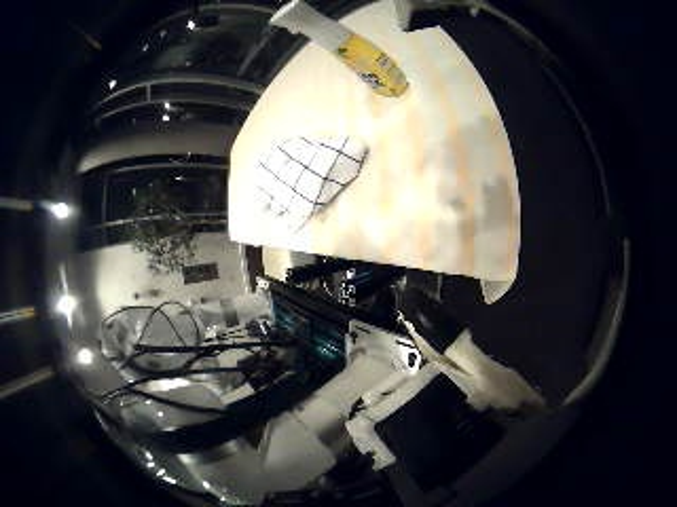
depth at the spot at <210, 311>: 38.7 cm
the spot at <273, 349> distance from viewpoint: 50.5 cm
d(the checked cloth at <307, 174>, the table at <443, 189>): 24.0 cm
